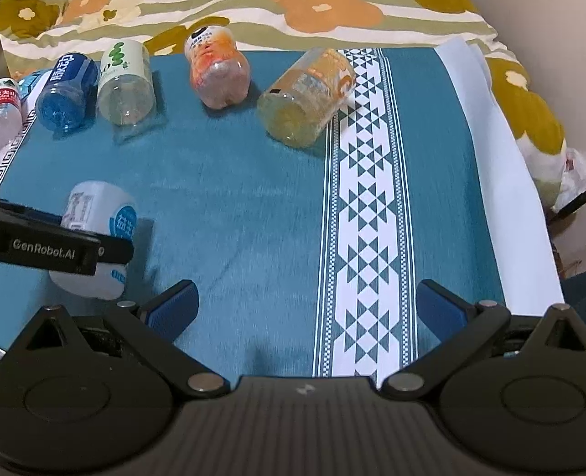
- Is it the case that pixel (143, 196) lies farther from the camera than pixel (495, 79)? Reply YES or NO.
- NO
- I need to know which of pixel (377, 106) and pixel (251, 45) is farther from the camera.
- pixel (251, 45)
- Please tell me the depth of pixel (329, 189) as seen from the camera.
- 27.0 centimeters
